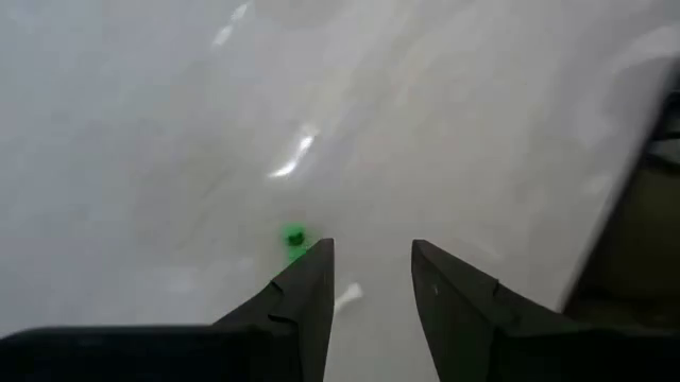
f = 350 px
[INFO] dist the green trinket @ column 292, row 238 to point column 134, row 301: 82 millimeters
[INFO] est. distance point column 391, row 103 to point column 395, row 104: 3 millimeters
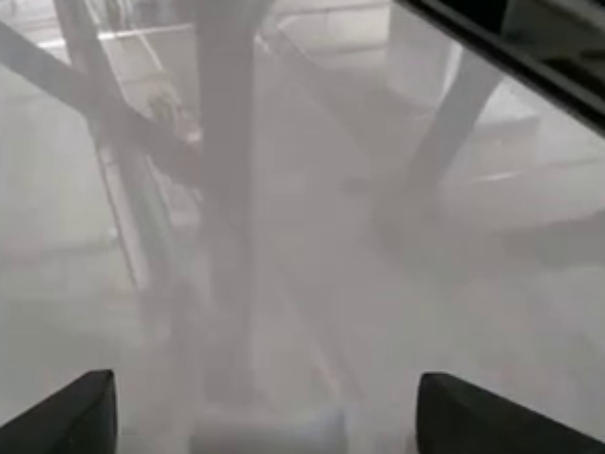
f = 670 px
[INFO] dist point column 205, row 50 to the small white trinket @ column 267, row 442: 162 millimeters
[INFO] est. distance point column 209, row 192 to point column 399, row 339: 62 millimeters
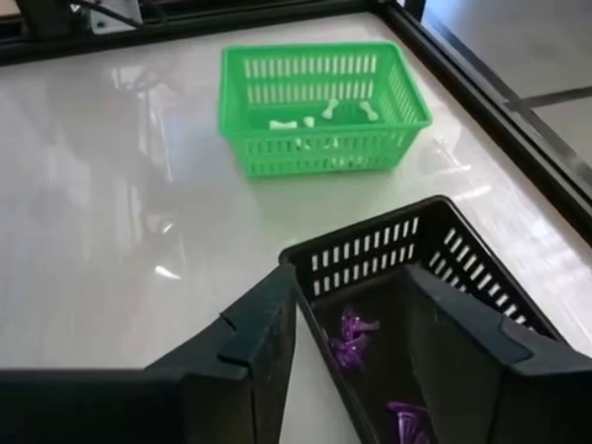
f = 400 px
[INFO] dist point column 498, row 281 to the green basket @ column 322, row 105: 228 millimeters
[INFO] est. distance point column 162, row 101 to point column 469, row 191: 290 millimeters
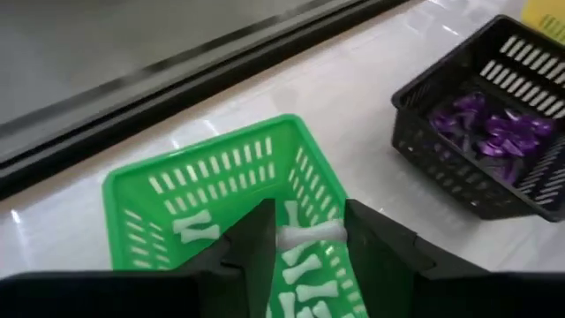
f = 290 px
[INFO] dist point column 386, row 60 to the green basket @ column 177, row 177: 233 millimeters
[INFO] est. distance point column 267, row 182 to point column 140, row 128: 117 millimeters
